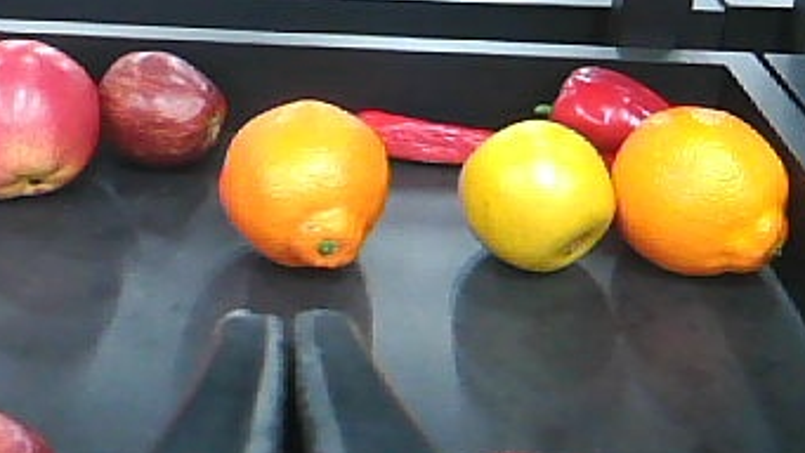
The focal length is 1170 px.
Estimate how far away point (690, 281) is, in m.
0.645
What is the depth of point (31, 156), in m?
0.679
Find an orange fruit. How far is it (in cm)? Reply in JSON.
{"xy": [303, 187], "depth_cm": 60.6}
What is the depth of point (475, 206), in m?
0.635
